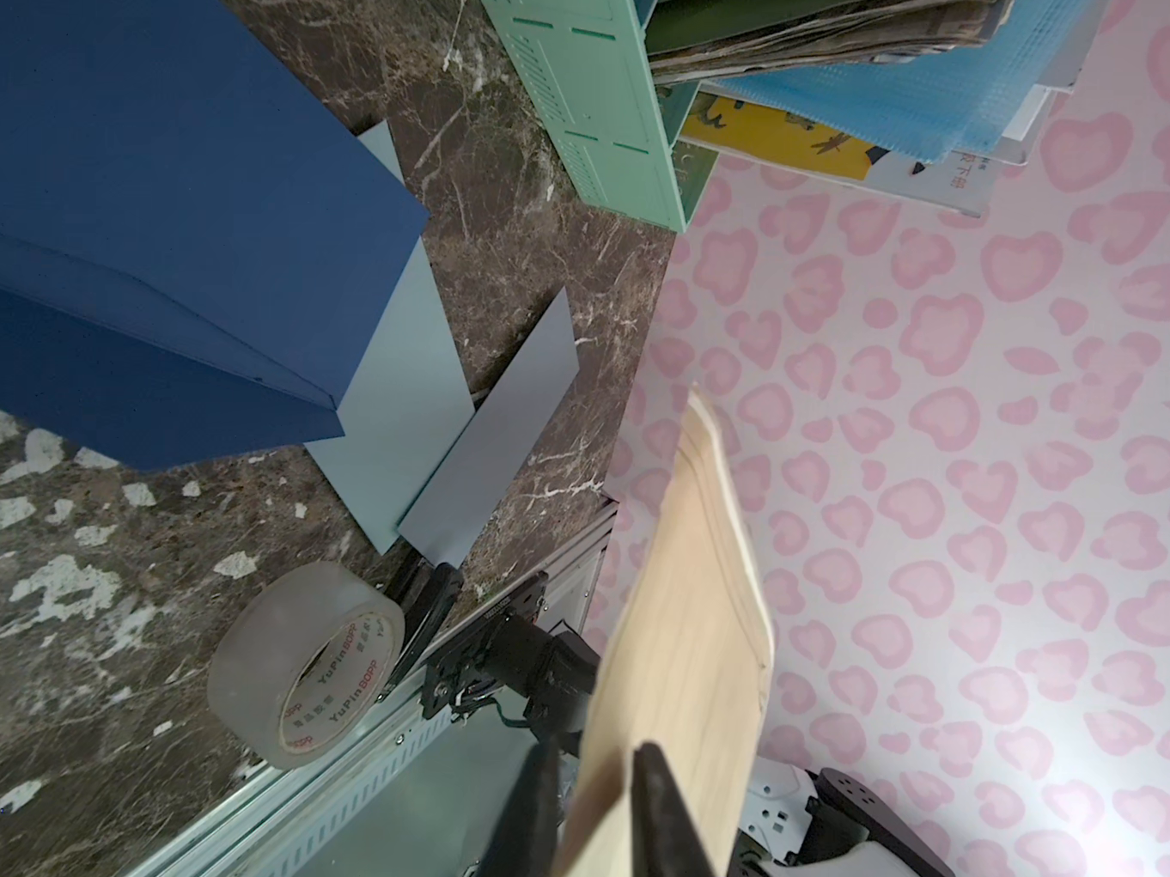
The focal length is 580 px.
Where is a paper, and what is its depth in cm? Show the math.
Pixel: (443, 523)
Edges: (422, 554), (573, 332)
Apparent size = sqrt((573 - 422)^2 + (554 - 332)^2) = 268 px
Real size ≈ 21.3 cm
Depth = focal length * real size / apparent size = 580 * 21.3 / 268 = 46.1 cm
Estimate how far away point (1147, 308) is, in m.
0.583
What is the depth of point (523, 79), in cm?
33.6
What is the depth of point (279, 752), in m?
0.304
